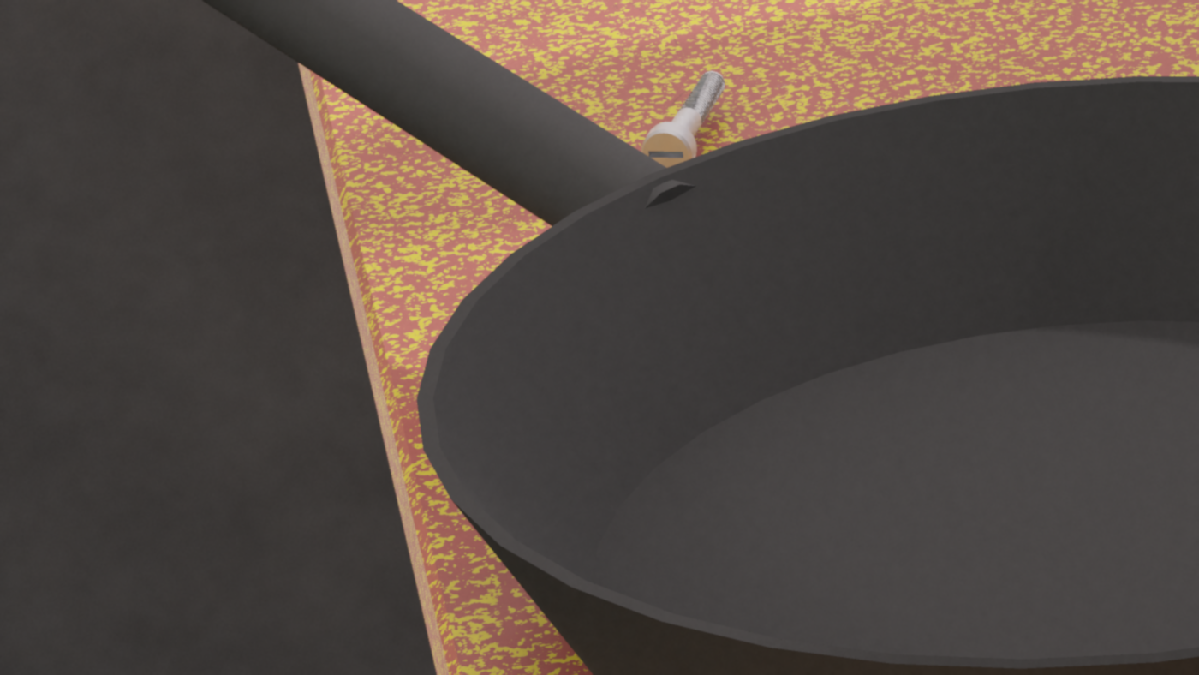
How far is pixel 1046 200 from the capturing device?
1004 mm

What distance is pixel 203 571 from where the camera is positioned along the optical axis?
2.099 m

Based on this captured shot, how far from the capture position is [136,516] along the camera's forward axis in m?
2.084

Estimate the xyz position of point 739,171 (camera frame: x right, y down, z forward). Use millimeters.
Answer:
(27, -32, 992)

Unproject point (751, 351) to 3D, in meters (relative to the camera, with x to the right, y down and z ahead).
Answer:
(0.030, 0.003, 0.985)

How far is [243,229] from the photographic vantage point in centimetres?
203.9

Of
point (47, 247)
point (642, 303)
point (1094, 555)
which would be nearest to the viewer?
point (1094, 555)

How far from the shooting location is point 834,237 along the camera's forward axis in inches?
39.25

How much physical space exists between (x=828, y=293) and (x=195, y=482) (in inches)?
43.69

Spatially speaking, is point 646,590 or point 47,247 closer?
point 646,590

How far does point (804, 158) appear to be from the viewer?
998mm

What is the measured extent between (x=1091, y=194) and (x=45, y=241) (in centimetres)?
107.5

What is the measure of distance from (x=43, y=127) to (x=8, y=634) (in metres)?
0.226

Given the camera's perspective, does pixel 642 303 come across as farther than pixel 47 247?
No

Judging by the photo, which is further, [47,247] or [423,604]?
[47,247]

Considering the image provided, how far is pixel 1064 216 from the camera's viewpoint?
1003mm

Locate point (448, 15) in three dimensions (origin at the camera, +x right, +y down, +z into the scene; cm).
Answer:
(-3.6, -7.6, 119.9)

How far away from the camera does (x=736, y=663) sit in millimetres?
819

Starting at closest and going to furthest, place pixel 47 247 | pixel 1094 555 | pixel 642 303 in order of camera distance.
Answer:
1. pixel 1094 555
2. pixel 642 303
3. pixel 47 247

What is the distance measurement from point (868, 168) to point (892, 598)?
4.91 inches

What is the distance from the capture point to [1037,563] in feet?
2.992

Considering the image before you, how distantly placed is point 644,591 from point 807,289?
0.327ft

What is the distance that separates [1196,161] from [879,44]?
16.9 centimetres
